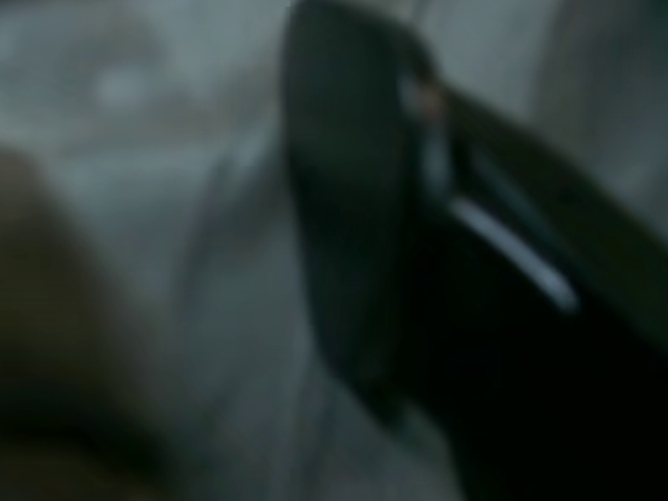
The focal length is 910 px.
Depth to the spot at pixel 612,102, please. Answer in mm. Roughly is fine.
147 mm

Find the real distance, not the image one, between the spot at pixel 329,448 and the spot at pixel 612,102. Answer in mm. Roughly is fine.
66 mm

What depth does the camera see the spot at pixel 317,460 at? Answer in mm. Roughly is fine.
126 mm

